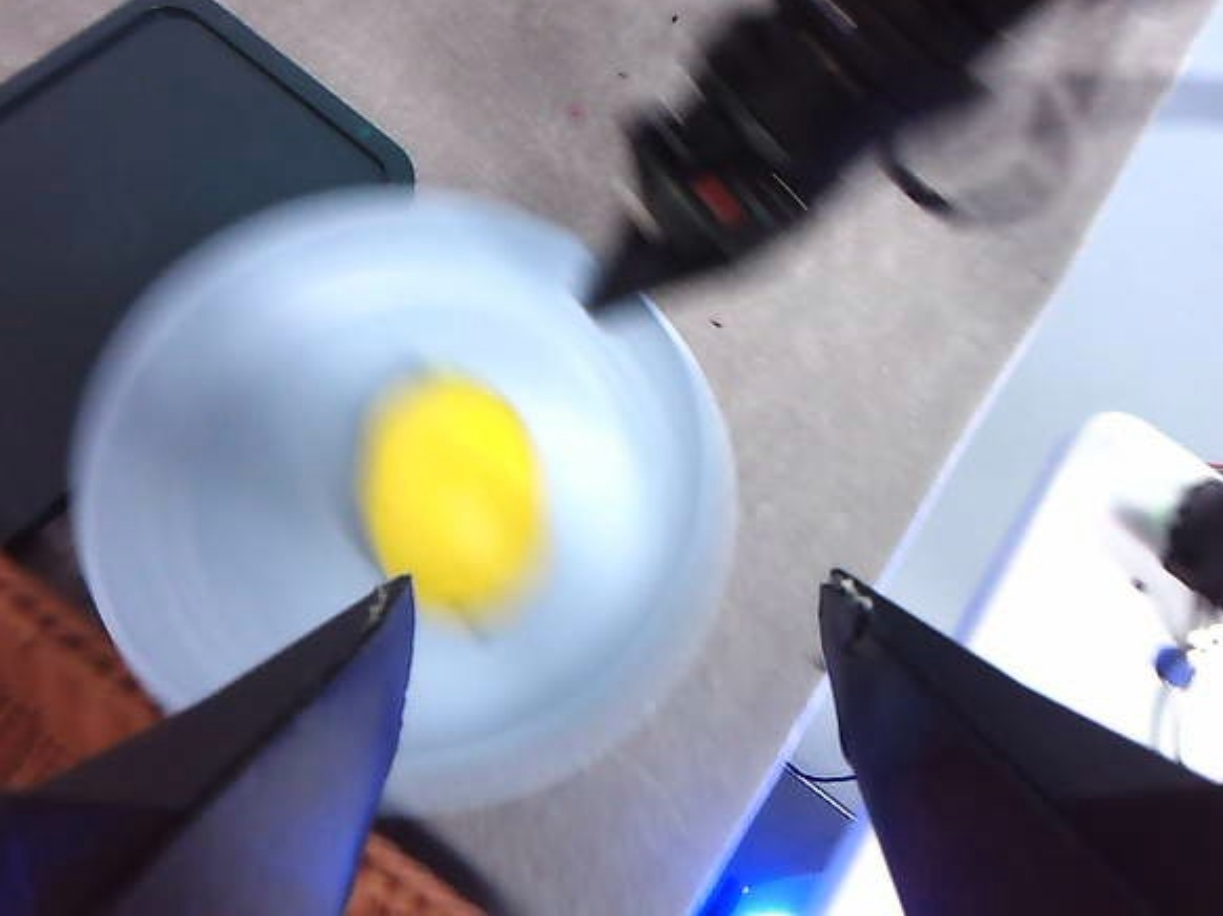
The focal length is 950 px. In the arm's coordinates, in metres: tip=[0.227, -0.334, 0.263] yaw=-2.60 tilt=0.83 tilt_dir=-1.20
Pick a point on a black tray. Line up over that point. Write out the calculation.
Black tray: at (164, 127)
Going straight down, the gripper lands at: (505, 783)
Error right in the picture ≈ -0.166 m
Error up in the picture ≈ 0.274 m
Picture right, in the arm's axes = (cos(yaw), sin(yaw)) = (cos(-2.60), sin(-2.60)) = (-0.857, -0.516)
Picture up, in the arm's axes = (-sin(yaw), cos(yaw)) = (0.516, -0.857)
Move = error right × picture right + error up × picture up = -0.166 × (-0.857, -0.516) + 0.274 × (0.516, -0.857) = (0.284, -0.149) m
Goal = tip + move = (0.227, -0.334) + (0.284, -0.149) = (0.511, -0.483) m
Length of the move = √(0.284² + (-0.149)²) = 0.321 m
Already lined up (within 0.02 m)? 0.321 ≥ 0.02, so no
